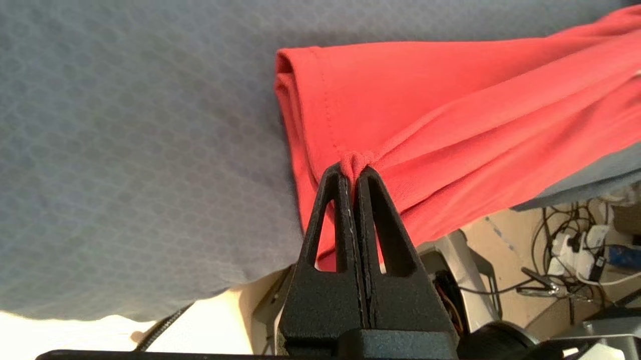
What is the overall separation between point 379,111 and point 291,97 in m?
0.044

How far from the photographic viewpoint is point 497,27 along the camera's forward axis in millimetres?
232

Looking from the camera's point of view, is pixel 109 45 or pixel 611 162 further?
pixel 611 162

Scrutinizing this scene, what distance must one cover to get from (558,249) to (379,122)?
47.64 inches

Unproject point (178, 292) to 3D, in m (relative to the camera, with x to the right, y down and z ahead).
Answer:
(-0.086, 0.065, 0.194)

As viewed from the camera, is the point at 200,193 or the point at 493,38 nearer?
the point at 200,193

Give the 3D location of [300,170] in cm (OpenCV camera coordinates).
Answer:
(-1.1, -0.7, 17.5)

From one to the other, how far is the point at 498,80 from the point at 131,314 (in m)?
0.268

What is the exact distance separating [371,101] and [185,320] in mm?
690

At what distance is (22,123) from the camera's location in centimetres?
13.6

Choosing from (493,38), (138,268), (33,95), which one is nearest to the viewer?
(33,95)

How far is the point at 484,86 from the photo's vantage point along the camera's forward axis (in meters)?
0.192

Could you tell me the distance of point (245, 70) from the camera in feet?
0.528

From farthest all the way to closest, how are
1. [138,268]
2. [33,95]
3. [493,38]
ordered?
1. [493,38]
2. [138,268]
3. [33,95]

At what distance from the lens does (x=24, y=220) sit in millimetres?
145

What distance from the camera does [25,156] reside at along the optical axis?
138 mm

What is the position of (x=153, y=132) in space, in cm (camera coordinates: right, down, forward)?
(-7.7, -2.4, 14.9)

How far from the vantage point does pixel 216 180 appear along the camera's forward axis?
165 millimetres

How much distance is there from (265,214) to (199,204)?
3.6 cm

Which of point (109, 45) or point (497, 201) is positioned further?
point (497, 201)

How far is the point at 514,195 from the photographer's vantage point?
0.246 metres

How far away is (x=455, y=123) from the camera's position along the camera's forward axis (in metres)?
0.160

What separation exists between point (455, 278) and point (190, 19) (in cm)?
64.7
